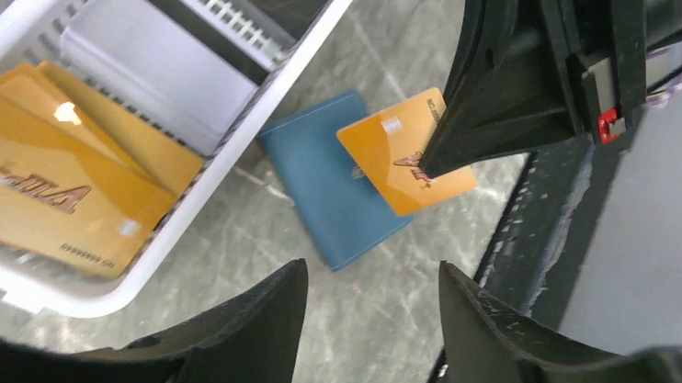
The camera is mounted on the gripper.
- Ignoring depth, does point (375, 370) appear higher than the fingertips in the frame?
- No.
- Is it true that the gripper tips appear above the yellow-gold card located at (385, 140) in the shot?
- No.
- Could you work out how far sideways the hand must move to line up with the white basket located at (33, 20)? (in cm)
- Just about 15.0 cm to the left.
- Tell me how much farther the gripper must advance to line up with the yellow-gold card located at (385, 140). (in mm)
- Something like 80 mm.
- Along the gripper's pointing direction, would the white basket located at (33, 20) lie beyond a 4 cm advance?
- yes
